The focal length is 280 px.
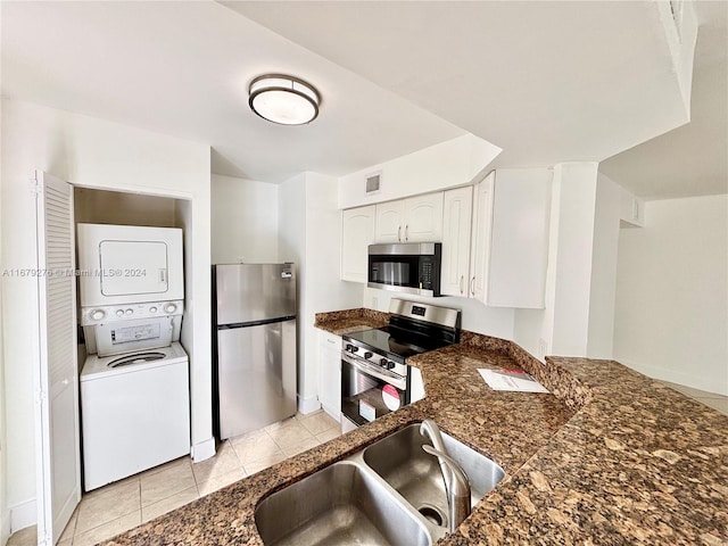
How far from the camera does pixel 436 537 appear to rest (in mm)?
731

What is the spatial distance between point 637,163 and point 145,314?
401 cm

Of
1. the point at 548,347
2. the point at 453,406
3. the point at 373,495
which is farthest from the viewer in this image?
the point at 548,347

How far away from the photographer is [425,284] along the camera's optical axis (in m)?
2.25

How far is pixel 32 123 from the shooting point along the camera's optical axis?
5.45 feet

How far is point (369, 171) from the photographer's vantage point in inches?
107

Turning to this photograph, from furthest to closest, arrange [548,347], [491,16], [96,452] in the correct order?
[96,452] > [548,347] > [491,16]

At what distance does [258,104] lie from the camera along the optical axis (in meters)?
1.46

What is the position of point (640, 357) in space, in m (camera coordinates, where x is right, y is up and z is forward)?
(3.82, -1.17, 3.88)

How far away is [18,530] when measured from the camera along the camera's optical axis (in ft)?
5.56

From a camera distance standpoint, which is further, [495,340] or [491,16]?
[495,340]

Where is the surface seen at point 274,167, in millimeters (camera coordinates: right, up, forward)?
(-873, 1029, 2746)

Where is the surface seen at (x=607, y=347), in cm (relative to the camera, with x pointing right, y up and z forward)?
(211, -64, 243)

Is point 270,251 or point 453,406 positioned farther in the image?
point 270,251

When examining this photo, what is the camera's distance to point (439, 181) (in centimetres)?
213

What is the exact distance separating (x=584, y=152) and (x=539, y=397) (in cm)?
128

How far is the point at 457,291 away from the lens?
6.91 ft

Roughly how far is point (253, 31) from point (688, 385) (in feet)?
18.6

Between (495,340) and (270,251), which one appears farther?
(270,251)

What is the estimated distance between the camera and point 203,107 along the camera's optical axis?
5.39ft

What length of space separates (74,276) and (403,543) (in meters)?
2.41

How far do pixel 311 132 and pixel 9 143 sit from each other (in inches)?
67.6

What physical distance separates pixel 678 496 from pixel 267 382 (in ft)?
8.74
